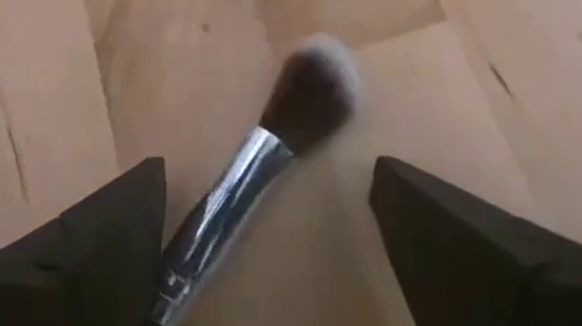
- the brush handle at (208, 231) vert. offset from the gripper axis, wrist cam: Down by 0.5 centimeters.
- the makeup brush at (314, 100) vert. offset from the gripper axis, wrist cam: Up by 1.7 centimeters.
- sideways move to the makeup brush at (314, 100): Right by 0.9 centimeters.
